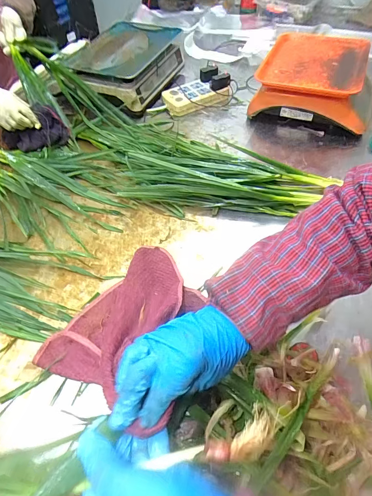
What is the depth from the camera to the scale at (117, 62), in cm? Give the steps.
Edges: (167, 27), (104, 95)
Physical size parallel to the image plane ≈ 27.1 cm
Size in pixels = √((167 − 104)² + (95 − 27)²) = 93 px
Focal length ≈ 310 px
Distance = focal length × physical size ÷ size in pixels = 310 × 27.1 ÷ 93 = 90.3 cm
